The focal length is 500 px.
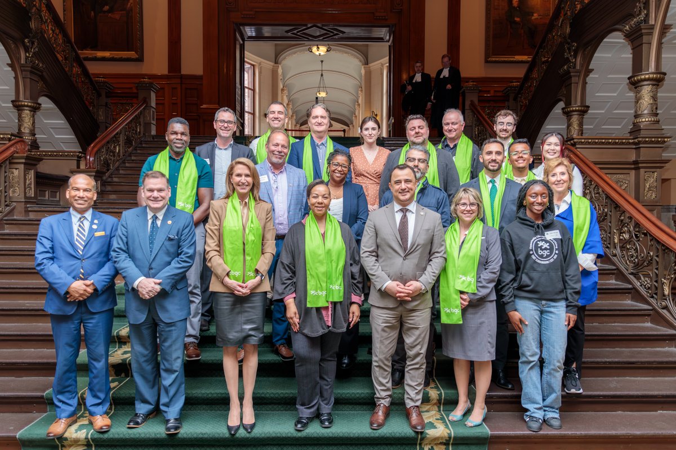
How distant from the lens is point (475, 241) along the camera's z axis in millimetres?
3215

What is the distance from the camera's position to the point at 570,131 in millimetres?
6613

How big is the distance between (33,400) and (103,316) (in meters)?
1.03

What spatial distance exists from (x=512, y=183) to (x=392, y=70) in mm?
7807

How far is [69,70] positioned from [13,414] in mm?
6113

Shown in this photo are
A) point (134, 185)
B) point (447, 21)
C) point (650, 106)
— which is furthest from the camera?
point (447, 21)

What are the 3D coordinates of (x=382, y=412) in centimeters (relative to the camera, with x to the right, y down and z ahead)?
(29, 124, 326)

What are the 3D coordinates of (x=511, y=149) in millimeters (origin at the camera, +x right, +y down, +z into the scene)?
(1344, -586, 3840)

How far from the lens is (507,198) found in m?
3.60

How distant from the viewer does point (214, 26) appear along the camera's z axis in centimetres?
1052

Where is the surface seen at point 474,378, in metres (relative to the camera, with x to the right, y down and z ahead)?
(1.02, 1.15, 3.71)

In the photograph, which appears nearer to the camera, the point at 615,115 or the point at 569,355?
the point at 569,355

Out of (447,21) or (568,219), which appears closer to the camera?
(568,219)

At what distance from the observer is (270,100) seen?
18.5 m

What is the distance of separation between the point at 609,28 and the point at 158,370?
6221 millimetres

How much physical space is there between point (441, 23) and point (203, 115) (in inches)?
216

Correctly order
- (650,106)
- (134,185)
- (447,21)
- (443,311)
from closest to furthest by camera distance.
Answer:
1. (443,311)
2. (650,106)
3. (134,185)
4. (447,21)

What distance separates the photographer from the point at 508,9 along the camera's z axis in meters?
10.6

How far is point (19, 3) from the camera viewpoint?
6598mm

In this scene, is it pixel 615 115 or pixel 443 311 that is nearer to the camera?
pixel 443 311

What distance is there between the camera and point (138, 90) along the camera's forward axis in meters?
8.75

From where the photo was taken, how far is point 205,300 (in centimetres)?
391

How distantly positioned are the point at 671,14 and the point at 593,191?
289 cm
